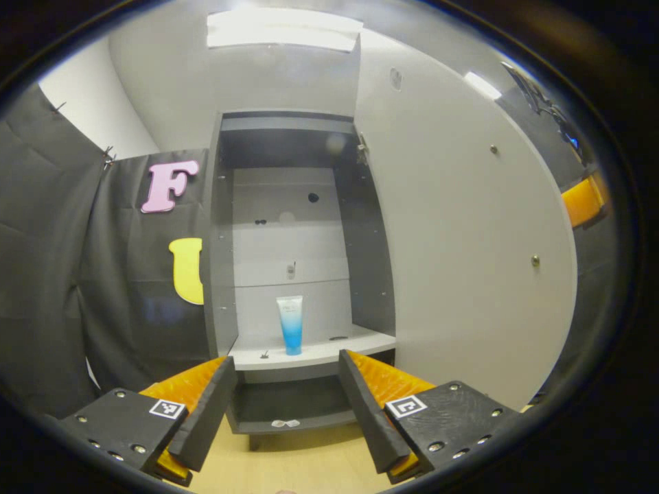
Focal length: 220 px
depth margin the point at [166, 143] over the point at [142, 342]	138.1 cm
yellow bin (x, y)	Not found
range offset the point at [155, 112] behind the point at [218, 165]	97.0 cm
